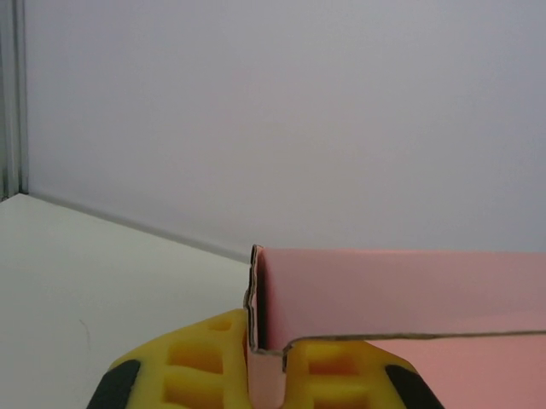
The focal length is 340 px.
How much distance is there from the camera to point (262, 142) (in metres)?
0.508

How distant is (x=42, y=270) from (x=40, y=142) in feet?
0.764

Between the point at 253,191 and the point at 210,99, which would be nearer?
the point at 210,99

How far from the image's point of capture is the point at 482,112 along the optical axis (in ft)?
1.525

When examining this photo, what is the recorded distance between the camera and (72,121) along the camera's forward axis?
0.517m

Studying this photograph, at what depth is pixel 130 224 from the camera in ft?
1.924

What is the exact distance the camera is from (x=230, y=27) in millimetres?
443

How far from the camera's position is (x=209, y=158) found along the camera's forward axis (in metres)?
0.525

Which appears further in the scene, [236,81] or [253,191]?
[253,191]

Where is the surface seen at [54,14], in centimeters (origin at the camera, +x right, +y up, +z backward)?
(-29.7, 26.2, -45.5)

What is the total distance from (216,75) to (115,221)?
0.312m

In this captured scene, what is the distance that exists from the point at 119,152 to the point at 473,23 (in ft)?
1.751

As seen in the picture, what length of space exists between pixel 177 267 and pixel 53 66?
0.346 meters

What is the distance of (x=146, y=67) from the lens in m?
0.473

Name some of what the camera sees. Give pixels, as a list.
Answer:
- card [401,290]

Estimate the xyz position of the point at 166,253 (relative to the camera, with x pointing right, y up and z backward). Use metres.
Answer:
(-0.162, -0.077, -0.525)

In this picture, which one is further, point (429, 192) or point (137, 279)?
point (429, 192)

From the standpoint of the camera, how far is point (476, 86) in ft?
1.479
